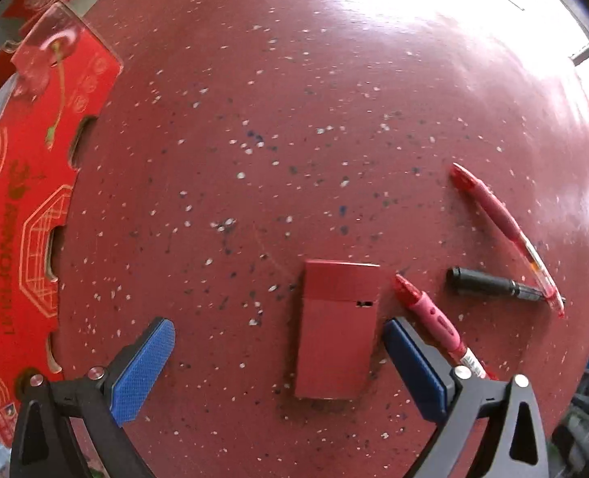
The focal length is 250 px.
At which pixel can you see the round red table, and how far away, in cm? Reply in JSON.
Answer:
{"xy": [284, 133], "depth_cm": 10.9}

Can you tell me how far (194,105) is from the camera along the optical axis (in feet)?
0.358

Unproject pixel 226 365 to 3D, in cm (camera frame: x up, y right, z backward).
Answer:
(-6.1, -3.2, -10.6)

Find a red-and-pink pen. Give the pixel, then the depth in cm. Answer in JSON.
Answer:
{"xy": [431, 319], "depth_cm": 10.2}

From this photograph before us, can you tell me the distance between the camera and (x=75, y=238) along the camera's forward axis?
0.352ft

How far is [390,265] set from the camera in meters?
0.107

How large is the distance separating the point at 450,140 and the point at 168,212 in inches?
5.92

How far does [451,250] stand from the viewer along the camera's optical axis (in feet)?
0.353

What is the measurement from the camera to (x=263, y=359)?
0.106 metres

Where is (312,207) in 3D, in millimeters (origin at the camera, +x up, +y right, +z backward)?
(13, 8, -108)

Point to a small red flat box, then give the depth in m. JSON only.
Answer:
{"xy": [337, 328], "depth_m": 0.099}

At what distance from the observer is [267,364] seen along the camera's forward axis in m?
0.106

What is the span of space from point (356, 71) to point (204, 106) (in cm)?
8.2

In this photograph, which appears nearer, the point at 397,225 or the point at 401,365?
the point at 401,365

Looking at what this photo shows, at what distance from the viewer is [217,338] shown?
0.350 ft

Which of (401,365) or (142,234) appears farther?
(142,234)

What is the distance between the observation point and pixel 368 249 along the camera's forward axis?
10.7cm

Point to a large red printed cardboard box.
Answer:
[13, 214]

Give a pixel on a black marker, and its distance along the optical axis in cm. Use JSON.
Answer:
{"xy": [492, 285], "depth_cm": 10.4}

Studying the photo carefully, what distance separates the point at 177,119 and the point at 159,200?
0.044 m

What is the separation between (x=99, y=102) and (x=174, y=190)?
0.089 meters
